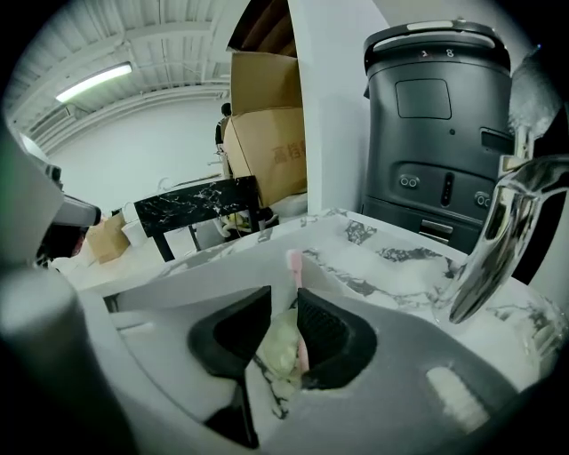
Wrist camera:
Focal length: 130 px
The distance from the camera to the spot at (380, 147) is 36.2 cm.
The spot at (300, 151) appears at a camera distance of 64.9 cm.
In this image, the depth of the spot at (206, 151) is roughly 224.0 cm.
